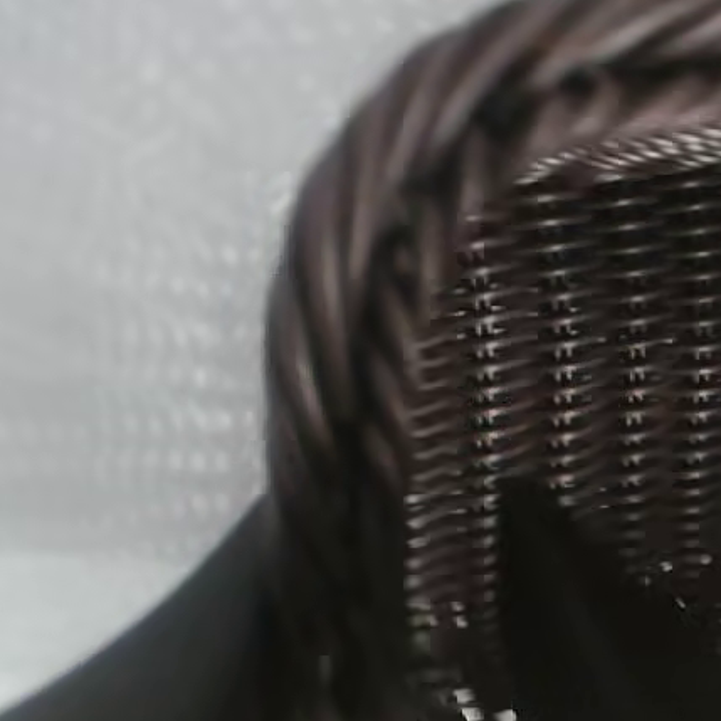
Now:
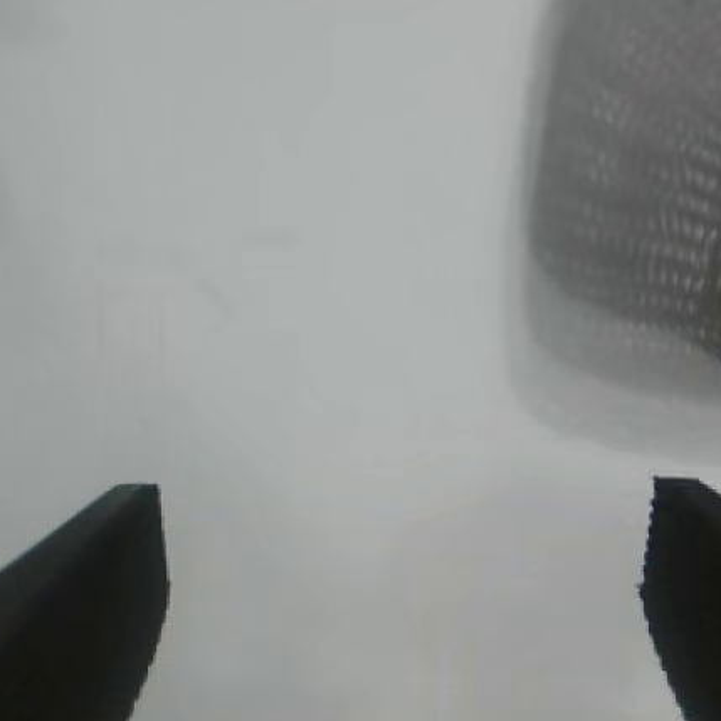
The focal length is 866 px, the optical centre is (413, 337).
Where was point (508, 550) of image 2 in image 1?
out of view
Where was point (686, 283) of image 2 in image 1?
[202, 503]
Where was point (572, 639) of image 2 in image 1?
out of view
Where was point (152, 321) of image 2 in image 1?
out of view
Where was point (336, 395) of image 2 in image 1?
out of view
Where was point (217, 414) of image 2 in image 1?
out of view
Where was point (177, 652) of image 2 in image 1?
out of view
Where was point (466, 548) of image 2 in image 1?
out of view
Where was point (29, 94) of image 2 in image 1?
out of view
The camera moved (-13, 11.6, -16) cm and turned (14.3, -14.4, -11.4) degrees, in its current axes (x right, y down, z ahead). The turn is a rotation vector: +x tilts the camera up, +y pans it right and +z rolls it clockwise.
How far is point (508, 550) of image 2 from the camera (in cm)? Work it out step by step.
Same point in image 1: out of view, so can't triangulate
Depth by eye ≈ 38.0 cm
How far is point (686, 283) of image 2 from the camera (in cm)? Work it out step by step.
Same point in image 1: (202, 503)
Lens distortion: small
Corrected for the turn = (202, 503) rotated by (-14.3, 14.4, 11.4) degrees = (364, 706)
Shift in y = 706 - 283 = 423 px
Pixels from centre = 706 - 337 = 369 px
Depth = (focal length × move down - pixels from centre × move ahead) / shift = (866 × 11.6 - 369 × (-16)) / 423 = (10045.6 - (-5904)) / 423 = 15949.6 / 423 = 37.7 cm
